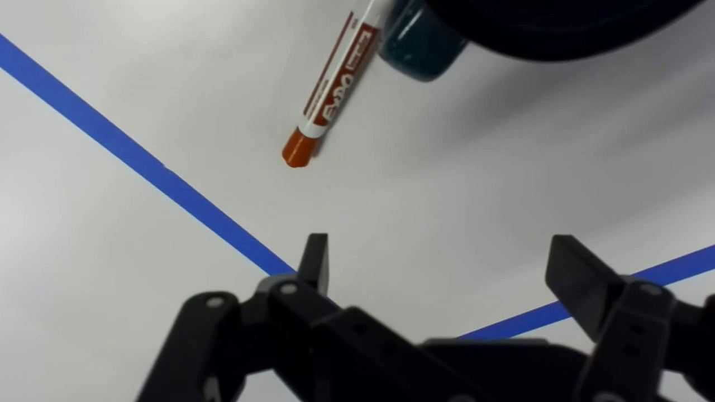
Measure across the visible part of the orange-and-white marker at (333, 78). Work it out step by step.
Physical span: about 1.8 cm
Endpoints: (322, 73), (351, 87)
Apparent span = sqrt((351 - 322)^2 + (87 - 73)^2) = 32 px
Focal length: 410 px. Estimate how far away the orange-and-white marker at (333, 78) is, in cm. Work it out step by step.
Distance from the camera = focal length * physical span / apparent span = 410 * 1.8 / 32 = 23.1 cm
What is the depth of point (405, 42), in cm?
15.0
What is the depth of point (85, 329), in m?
0.45
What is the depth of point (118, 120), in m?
0.28
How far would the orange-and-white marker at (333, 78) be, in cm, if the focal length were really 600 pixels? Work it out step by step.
Distance from the camera = focal length * physical span / apparent span = 600 * 1.8 / 32 = 33.8 cm
